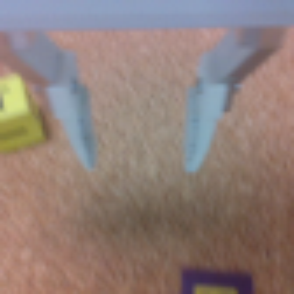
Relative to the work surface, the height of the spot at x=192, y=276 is 35 mm.
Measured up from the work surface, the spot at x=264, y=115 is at 0 mm.
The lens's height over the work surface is 232 mm.
